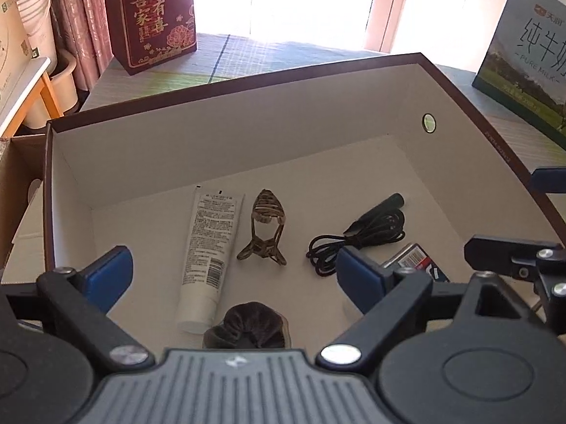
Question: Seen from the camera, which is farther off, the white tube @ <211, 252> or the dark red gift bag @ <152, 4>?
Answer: dark red gift bag

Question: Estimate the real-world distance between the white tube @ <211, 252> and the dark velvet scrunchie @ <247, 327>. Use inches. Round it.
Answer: 3

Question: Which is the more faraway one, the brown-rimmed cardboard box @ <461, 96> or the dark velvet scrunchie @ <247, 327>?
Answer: brown-rimmed cardboard box

